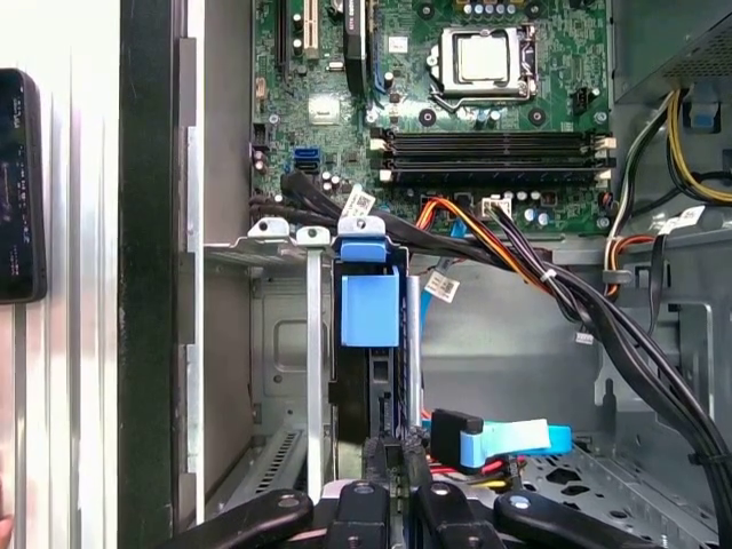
### Tell which is farther away: the drive cage seen at [276, 376] or the disk seen at [372, 344]. Answer in JSON.
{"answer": "drive cage"}

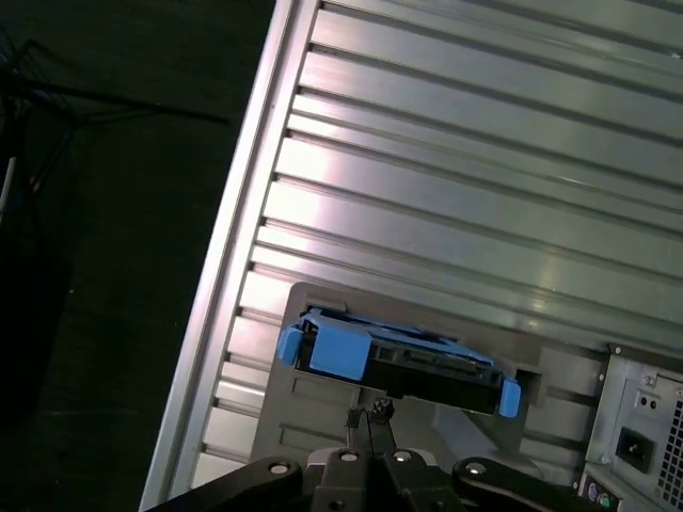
### Tell which is farther away: the disk seen at [395, 357] or the spot at pixel [215, 280]. Answer in JSON.
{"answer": "spot at pixel [215, 280]"}

